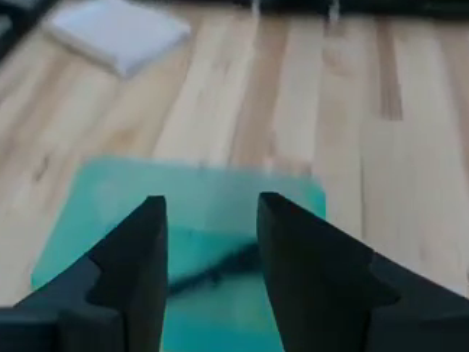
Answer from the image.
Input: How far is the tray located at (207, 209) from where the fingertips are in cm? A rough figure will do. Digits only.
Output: 31
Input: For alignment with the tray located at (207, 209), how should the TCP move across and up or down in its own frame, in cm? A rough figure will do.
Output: right: 2, down: 15
